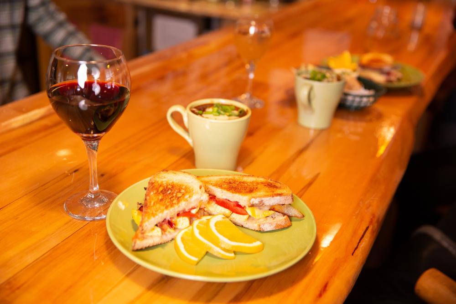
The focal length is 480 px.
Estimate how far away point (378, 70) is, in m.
1.717
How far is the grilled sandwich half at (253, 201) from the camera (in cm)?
82.0
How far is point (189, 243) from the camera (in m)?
0.725
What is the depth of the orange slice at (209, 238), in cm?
73.9
